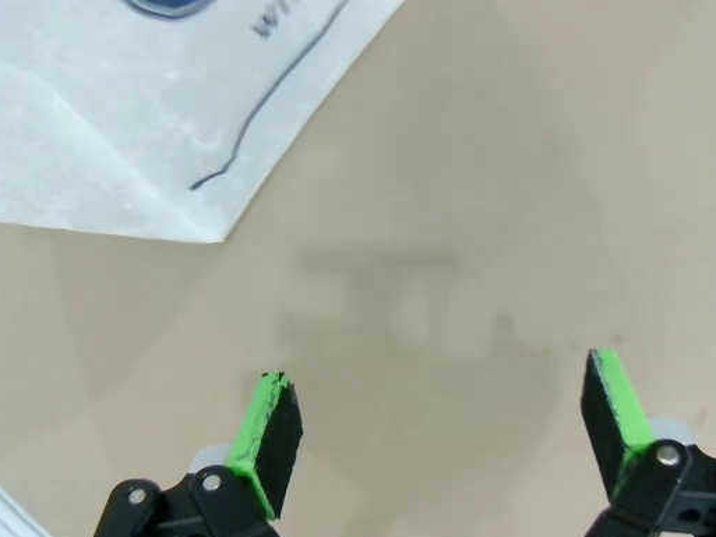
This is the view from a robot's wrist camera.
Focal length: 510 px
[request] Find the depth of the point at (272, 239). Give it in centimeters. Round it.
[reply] 25 cm
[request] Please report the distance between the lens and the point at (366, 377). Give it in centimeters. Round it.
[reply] 24 cm
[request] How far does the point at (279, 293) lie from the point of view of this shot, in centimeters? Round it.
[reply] 25 cm
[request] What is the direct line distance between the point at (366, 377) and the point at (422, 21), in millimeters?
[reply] 193 mm
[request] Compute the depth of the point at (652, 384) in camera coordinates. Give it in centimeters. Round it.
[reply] 24 cm
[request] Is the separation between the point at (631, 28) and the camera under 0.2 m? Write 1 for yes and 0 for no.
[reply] 0
